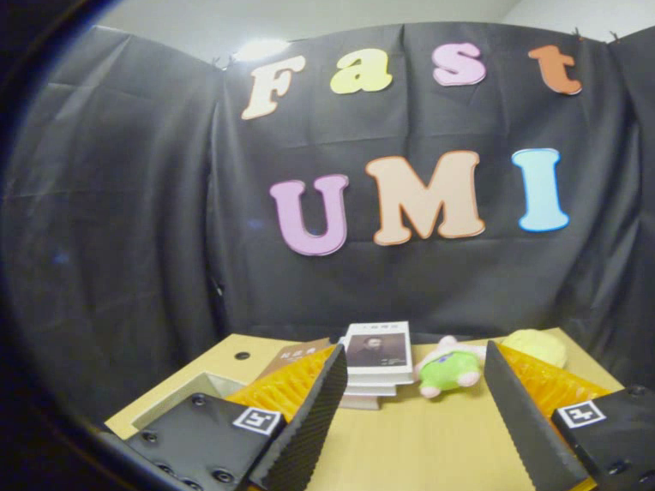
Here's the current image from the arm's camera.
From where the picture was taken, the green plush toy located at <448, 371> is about 49 centimeters away.
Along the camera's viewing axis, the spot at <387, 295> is 94 centimeters out.
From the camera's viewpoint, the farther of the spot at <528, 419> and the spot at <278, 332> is the spot at <278, 332>.
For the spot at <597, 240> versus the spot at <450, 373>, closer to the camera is the spot at <450, 373>.
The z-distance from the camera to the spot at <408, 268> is 90 centimeters.
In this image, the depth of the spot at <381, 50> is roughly 84 centimeters.
